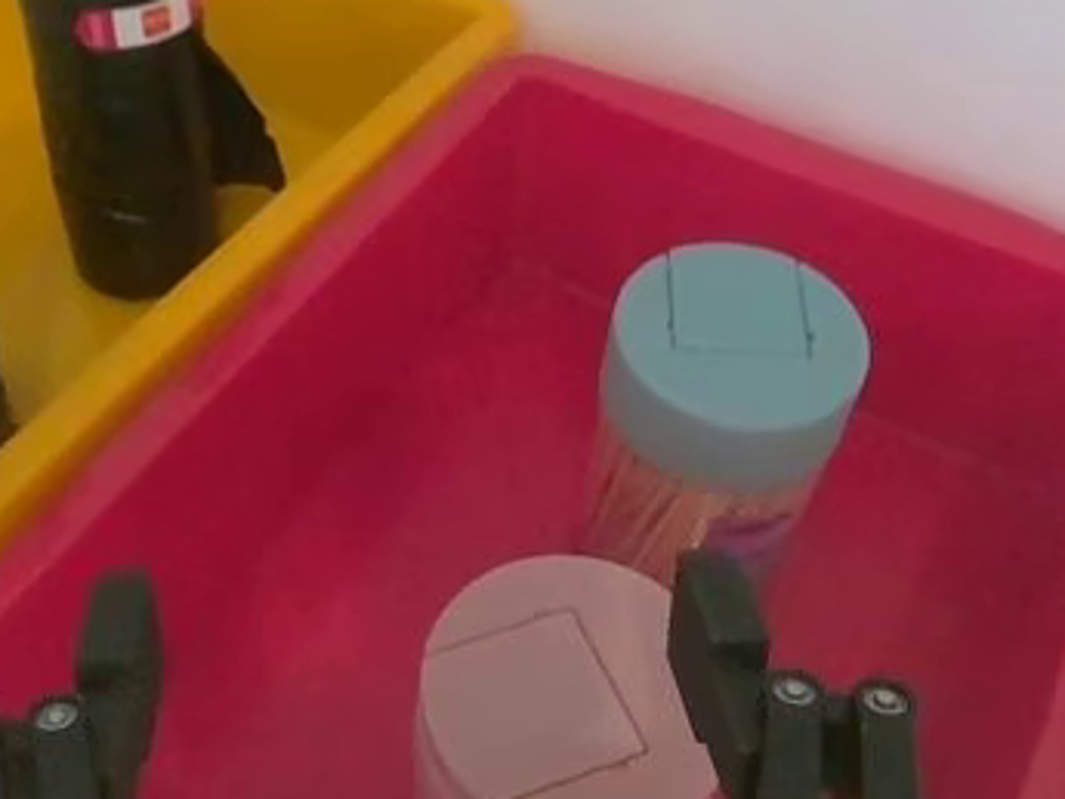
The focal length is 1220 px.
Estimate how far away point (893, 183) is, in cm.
28.4
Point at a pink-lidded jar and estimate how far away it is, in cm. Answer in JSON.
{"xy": [566, 695], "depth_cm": 18.6}
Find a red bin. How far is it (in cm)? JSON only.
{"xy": [304, 408], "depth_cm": 28.3}
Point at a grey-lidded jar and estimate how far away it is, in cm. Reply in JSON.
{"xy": [733, 356], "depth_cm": 23.0}
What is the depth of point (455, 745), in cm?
18.2
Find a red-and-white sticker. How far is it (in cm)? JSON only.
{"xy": [146, 23], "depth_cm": 28.9}
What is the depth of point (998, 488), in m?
0.30
